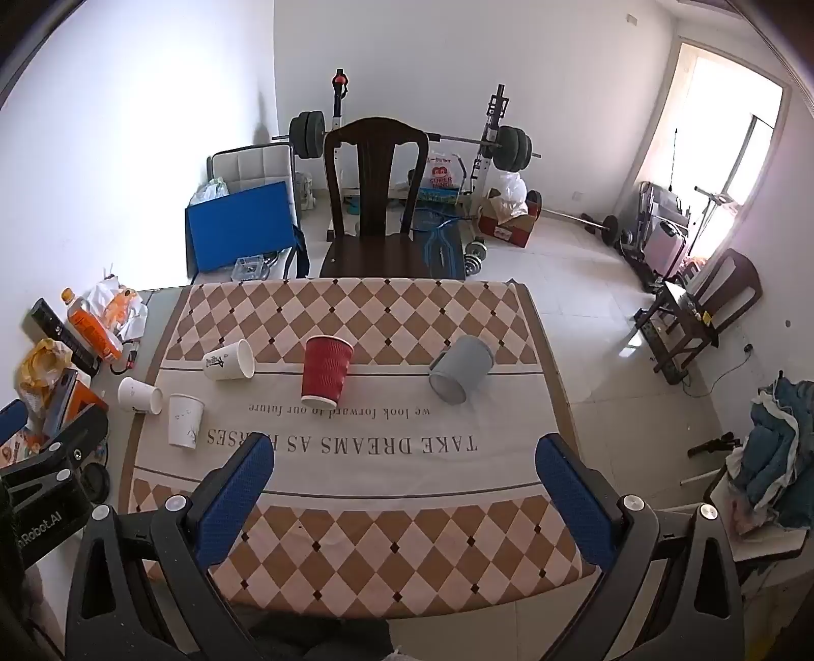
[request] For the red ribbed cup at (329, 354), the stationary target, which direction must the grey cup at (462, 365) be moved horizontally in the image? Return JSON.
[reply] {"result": "left"}
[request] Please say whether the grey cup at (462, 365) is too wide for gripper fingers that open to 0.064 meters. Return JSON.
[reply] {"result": true}
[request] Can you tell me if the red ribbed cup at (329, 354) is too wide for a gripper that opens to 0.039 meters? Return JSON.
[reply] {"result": true}
